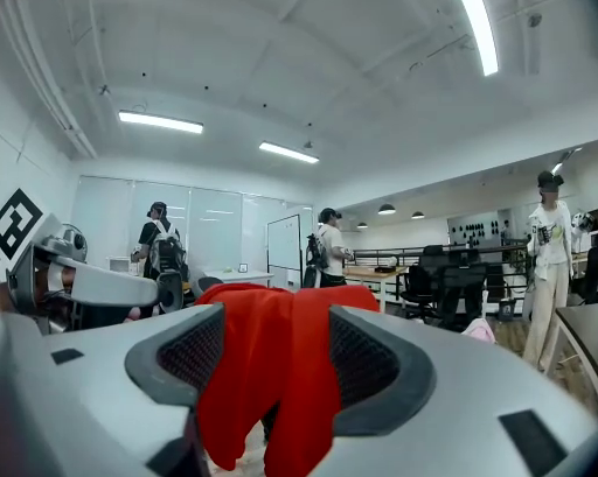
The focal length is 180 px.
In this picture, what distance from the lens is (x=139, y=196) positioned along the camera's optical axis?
8.108 ft

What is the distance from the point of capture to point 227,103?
2506mm

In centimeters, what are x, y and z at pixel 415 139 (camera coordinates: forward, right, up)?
(299.3, 243.1, 191.9)

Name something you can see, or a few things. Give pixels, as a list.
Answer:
- garment (280,386)

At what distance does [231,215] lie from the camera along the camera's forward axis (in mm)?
3671

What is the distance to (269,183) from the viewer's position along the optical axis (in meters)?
4.273

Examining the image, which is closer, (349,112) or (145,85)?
(145,85)

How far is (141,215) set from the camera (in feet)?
8.237

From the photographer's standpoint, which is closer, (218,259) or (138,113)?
(138,113)

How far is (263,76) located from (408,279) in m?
3.997

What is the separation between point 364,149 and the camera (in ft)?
12.837

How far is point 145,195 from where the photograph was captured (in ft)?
8.334

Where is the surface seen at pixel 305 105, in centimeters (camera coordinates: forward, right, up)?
(289.6, 20.3, 257.9)

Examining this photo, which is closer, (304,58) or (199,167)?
(304,58)

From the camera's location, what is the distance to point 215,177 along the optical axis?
3430 mm

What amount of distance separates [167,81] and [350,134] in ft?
13.270

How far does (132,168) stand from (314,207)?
15.327ft

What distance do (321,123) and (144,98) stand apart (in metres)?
3.644
